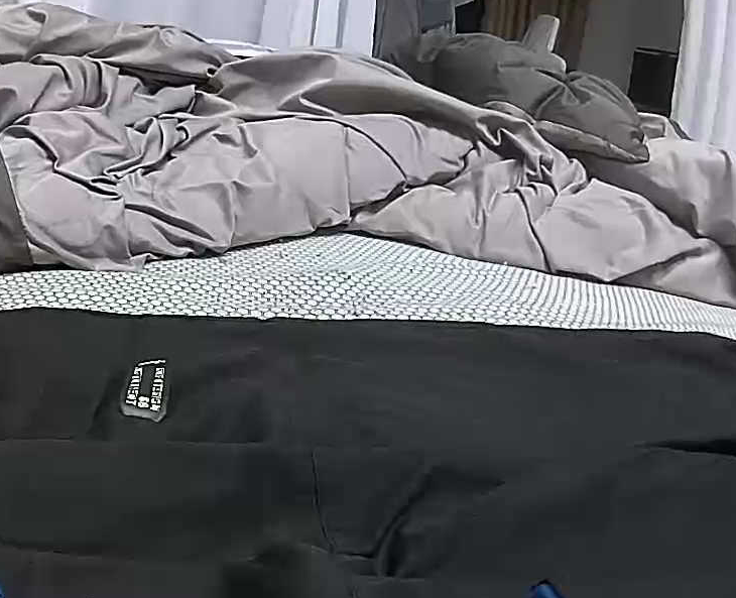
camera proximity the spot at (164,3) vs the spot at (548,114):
The spot at (548,114)
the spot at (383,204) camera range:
857 mm
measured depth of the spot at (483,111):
950 mm
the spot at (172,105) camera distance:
959 mm
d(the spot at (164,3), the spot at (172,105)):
1494 mm
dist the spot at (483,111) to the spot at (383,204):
252 mm
